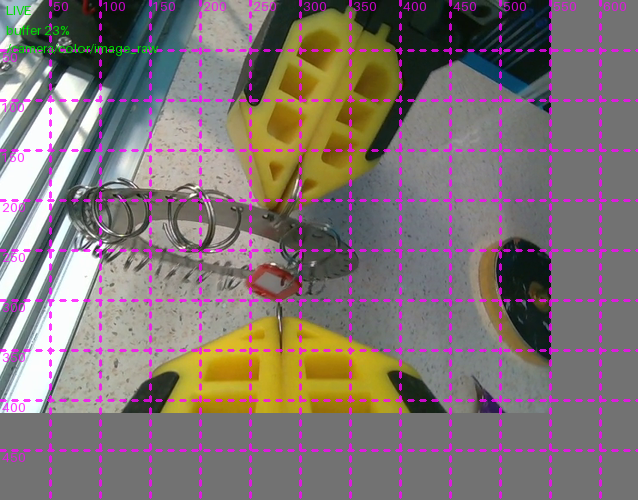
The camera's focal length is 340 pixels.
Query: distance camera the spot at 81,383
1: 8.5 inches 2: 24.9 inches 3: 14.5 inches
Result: 1
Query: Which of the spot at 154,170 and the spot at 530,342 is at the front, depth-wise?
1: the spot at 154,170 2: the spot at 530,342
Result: 1
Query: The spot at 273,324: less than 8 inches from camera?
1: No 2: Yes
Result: 2
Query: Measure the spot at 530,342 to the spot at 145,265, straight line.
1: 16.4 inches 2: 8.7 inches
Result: 1
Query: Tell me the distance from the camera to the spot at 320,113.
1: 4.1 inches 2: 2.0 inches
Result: 1
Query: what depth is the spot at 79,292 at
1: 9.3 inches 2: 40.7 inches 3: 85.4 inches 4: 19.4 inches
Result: 1
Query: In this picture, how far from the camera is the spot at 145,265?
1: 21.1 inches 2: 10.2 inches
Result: 2
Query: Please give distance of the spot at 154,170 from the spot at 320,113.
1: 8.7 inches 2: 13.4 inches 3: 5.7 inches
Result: 1
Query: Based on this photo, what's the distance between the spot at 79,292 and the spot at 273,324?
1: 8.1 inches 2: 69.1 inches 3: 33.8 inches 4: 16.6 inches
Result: 1
